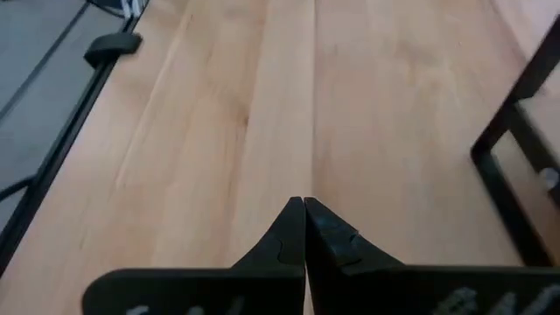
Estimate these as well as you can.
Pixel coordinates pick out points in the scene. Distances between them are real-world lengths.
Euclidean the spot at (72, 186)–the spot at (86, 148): 3.4 centimetres
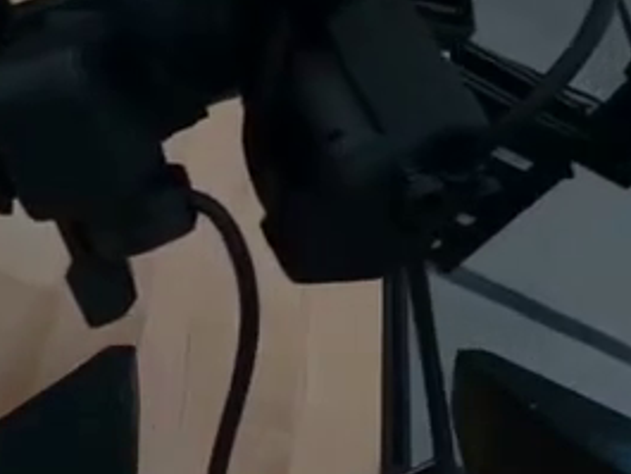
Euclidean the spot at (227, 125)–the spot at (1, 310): 22.7 centimetres
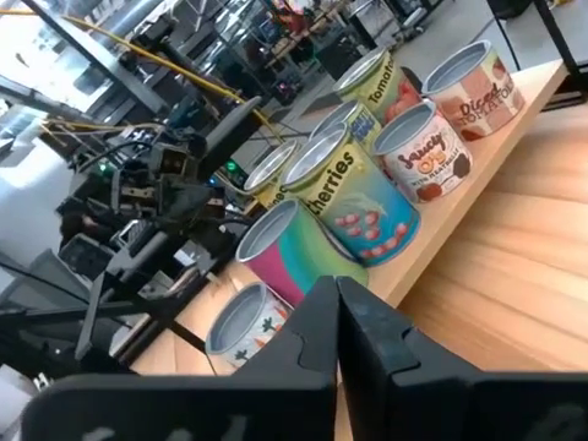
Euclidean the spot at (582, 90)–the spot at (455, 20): 416.1 centimetres
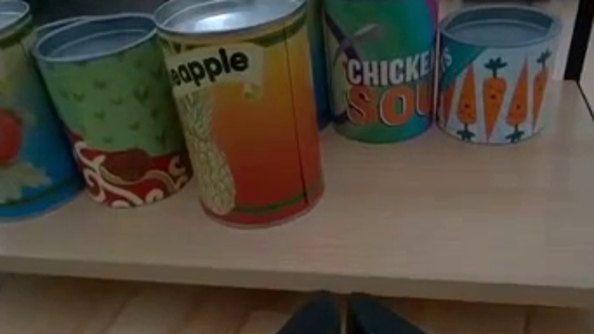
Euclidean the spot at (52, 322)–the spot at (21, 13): 16.3 centimetres
